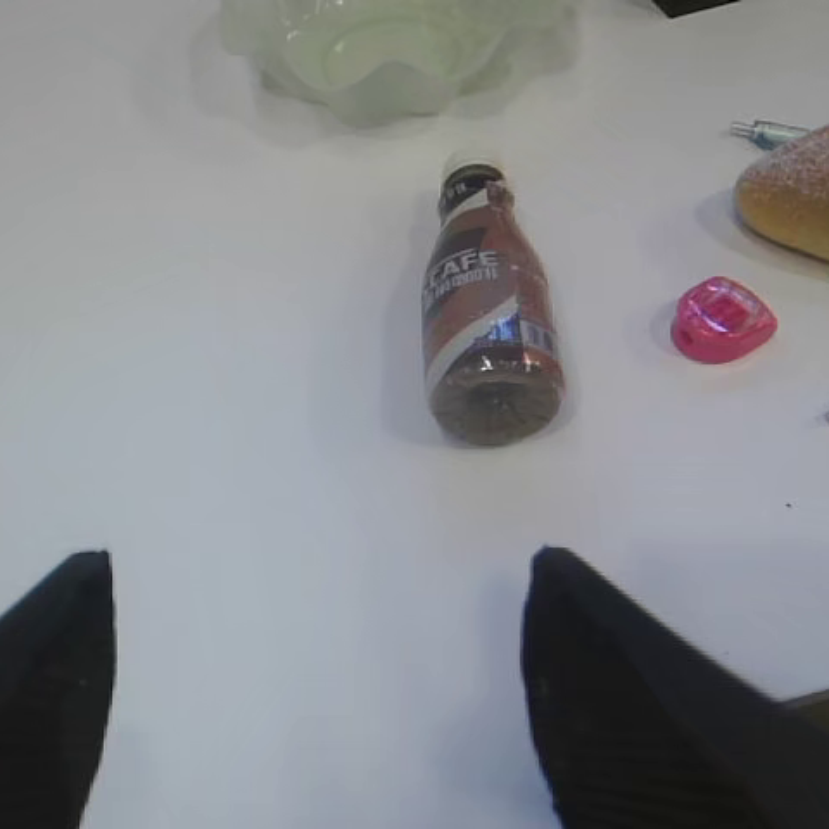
(1) Check the wrist cam and decide if the hand goes up or down to aim at the bread. Format: JSON
Solution: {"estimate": "up"}
(2) The bottle at pixel (491, 341): how far in front of the fingers, along the direction the hand points? Give it in metres. Format: JSON
Solution: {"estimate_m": 0.231}
(3) Along the approach vector, what's the offset from the TCP to the bread? Give it in metres. Format: JSON
Solution: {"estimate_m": 0.301}
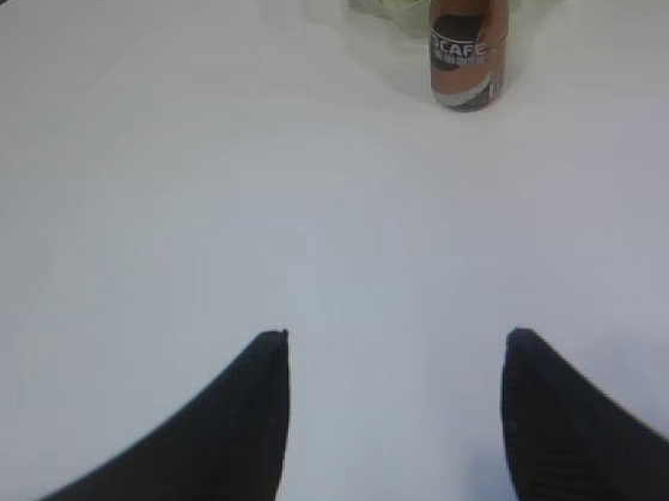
(4) Check the wrist cam and decide if the hand goes up or down to aim at the bottle. Format: JSON
Solution: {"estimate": "up"}
(5) The bottle: how far in front of the fingers, along the direction the hand points? Give it in metres. Format: JSON
Solution: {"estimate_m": 0.318}
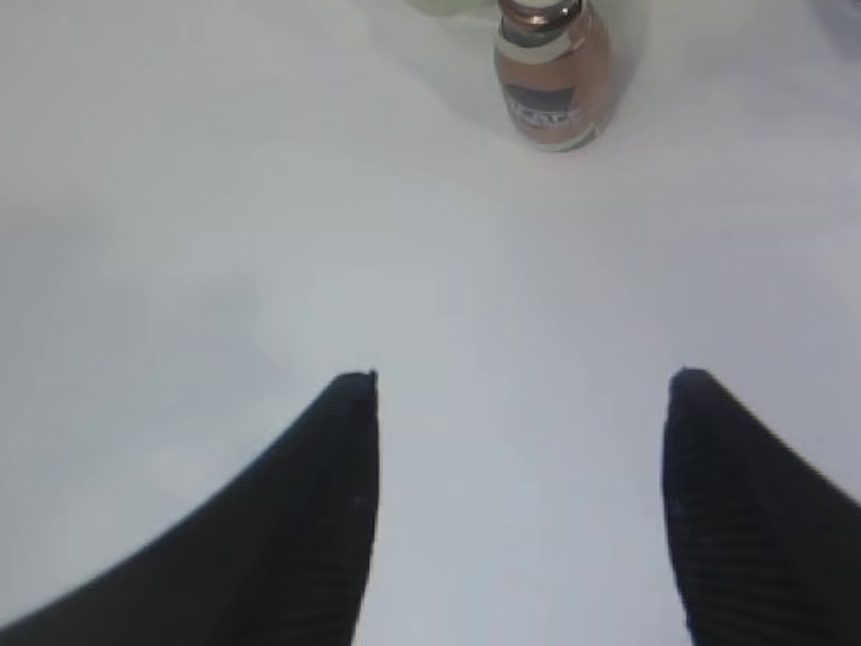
(6) The bottle: how far in front of the fingers, along the direction the hand points? Give it in metres. Format: JSON
Solution: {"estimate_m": 0.258}
